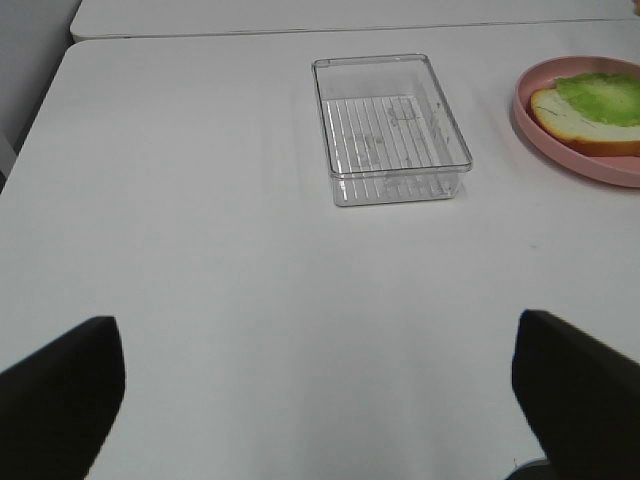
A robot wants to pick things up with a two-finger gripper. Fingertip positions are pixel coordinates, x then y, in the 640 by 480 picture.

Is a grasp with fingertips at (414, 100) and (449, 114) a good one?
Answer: No

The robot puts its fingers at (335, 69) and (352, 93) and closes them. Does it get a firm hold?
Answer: Yes

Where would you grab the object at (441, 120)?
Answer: [[300, 140], [344, 140]]

